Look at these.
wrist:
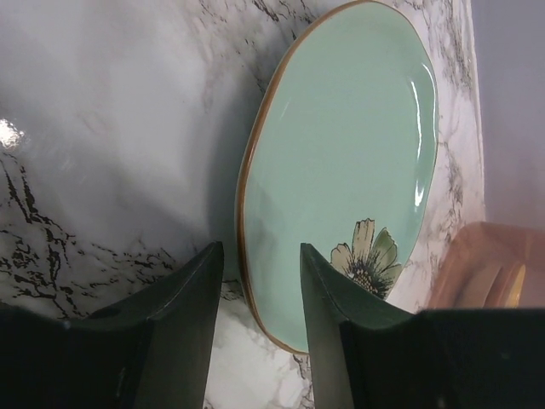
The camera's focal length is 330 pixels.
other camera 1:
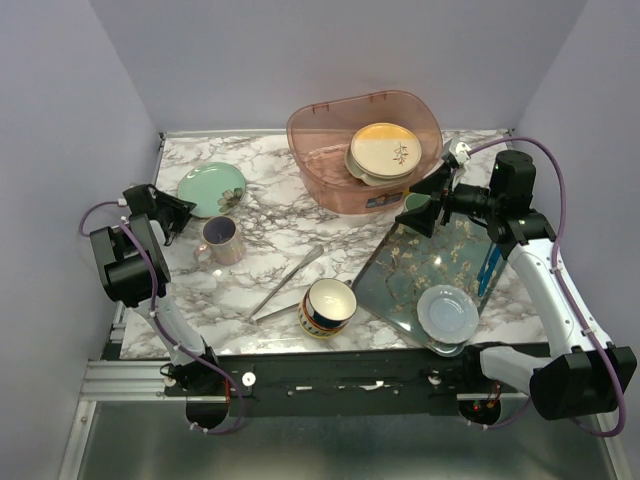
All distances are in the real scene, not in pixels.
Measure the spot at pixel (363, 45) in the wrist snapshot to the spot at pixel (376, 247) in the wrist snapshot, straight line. Somewhere around 14.2 cm.
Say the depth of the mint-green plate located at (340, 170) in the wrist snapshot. About 19.5 cm.
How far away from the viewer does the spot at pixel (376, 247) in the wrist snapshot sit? Looks like 25.1 cm.
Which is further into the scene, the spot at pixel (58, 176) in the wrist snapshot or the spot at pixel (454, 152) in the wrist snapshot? The spot at pixel (454, 152) in the wrist snapshot sits farther back.
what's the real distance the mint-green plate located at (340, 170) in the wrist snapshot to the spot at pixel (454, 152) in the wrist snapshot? That's roughly 23.8 cm.
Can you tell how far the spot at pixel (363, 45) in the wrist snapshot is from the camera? Looks like 17.3 cm.
